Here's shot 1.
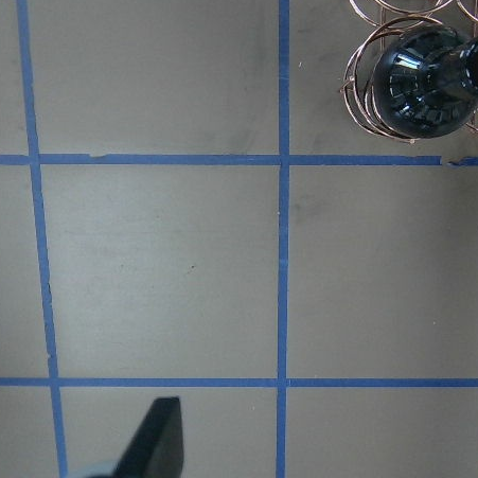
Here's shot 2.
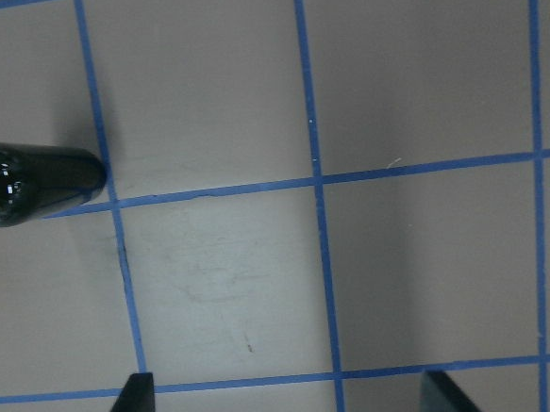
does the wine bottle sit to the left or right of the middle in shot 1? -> right
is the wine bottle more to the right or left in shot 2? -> left
